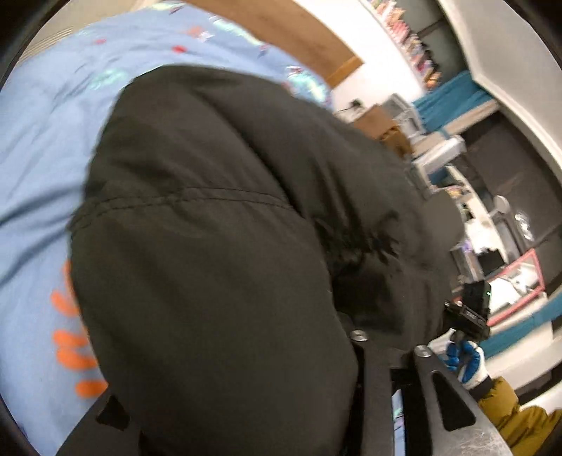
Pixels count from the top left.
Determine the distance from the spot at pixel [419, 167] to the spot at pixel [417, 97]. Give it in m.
0.97

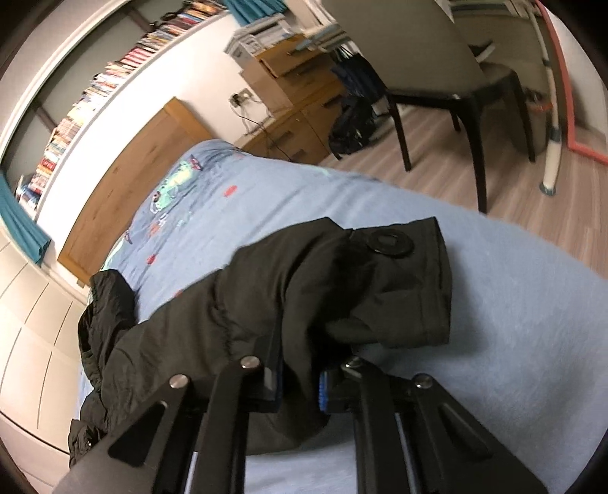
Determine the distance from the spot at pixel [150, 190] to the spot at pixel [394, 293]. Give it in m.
1.74

